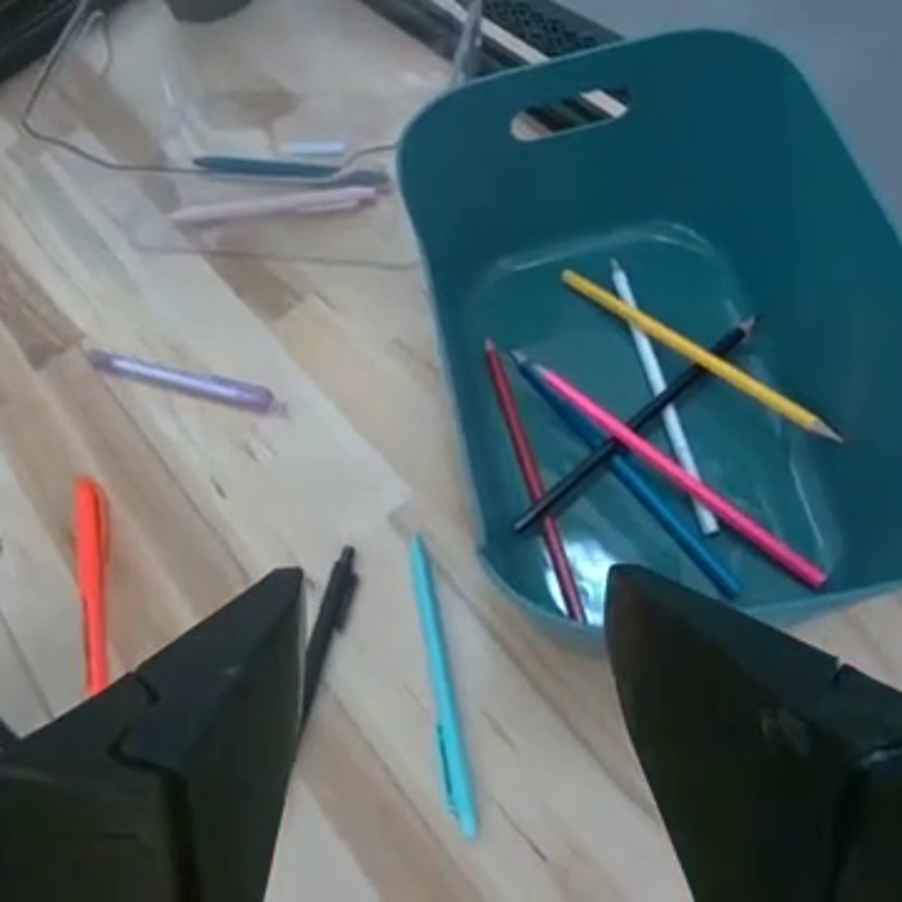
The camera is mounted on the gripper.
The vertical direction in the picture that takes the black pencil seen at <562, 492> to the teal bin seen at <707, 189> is up.
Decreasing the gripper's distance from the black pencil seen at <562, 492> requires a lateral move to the right.
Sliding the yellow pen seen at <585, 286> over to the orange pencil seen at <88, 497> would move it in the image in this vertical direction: down.
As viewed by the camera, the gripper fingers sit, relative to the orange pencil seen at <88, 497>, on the right.
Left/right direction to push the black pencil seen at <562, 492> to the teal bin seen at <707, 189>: right.
